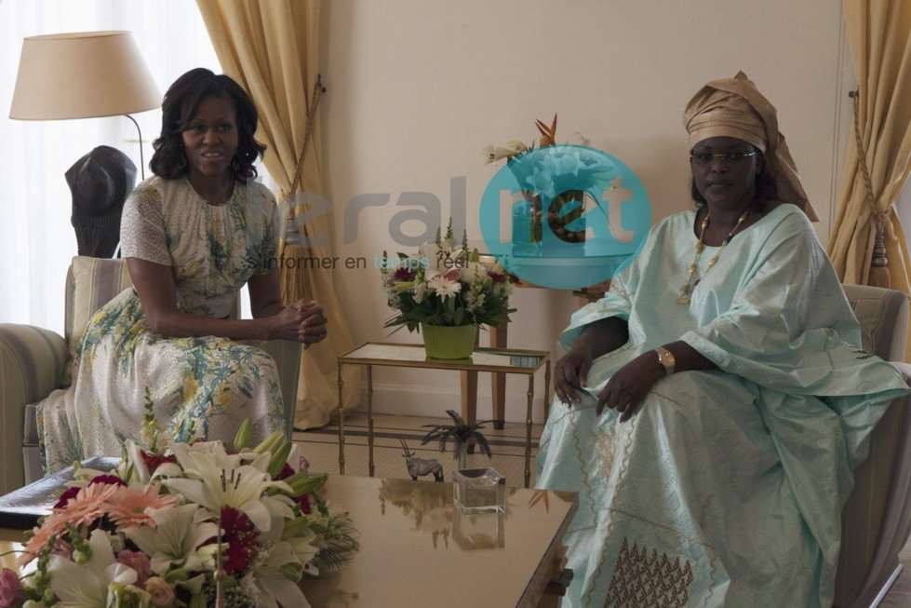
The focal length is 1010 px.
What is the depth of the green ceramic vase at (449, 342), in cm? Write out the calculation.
Edges: (421, 332), (476, 333)
Actual size: about 17.4 cm
Size in pixels = sqrt((476 - 421)^2 + (333 - 332)^2) = 55 px
Distance from the camera = focal length * actual size / size in pixels = 1010 * 17.4 / 55 = 319.5 cm
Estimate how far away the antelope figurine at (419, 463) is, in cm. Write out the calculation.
Edges: (400, 439), (443, 481)
Actual size: about 15.3 cm
Size in pixels = sqrt((443 - 400)^2 + (481 - 439)^2) = 60 px
Distance from the camera = focal length * actual size / size in pixels = 1010 * 15.3 / 60 = 257.6 cm
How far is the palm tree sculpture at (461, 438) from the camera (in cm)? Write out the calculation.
Edges: (421, 443), (489, 443)
Actual size: about 19.4 cm
Size in pixels = 489 - 421 = 68 px
Distance from the camera = focal length * actual size / size in pixels = 1010 * 19.4 / 68 = 288.1 cm
